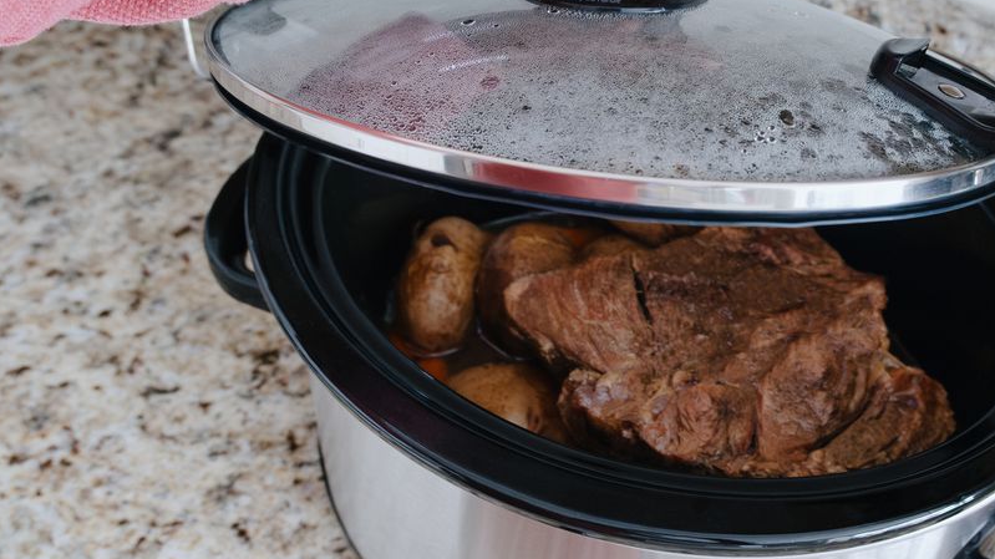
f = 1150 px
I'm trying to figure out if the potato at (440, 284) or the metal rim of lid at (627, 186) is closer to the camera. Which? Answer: The metal rim of lid is the nearer one.
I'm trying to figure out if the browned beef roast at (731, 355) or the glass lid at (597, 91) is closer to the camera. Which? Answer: The glass lid is the nearer one.
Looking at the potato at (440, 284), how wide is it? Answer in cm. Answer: The potato at (440, 284): about 3.7 cm.
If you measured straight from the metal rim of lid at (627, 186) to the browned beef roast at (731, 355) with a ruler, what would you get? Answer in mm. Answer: About 160 mm, straight-line.
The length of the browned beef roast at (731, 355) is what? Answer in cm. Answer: 20.1 cm, roughly.
